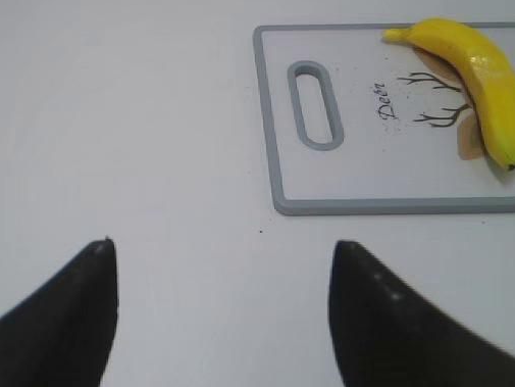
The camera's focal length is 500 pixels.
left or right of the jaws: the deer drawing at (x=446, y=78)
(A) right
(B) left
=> (A)
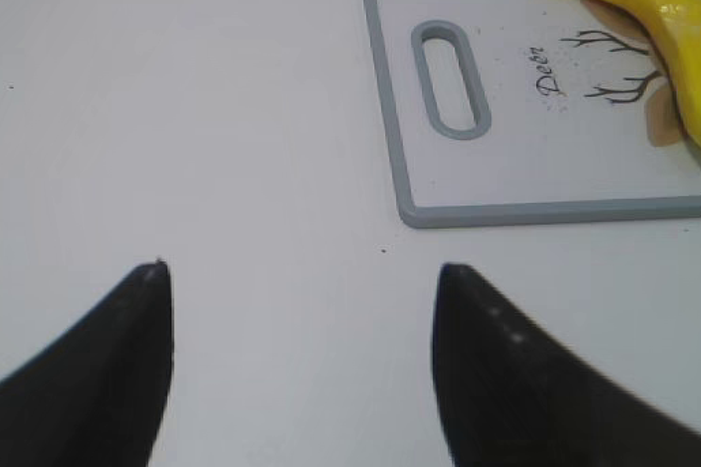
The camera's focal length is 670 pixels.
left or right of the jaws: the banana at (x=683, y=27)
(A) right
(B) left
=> (A)
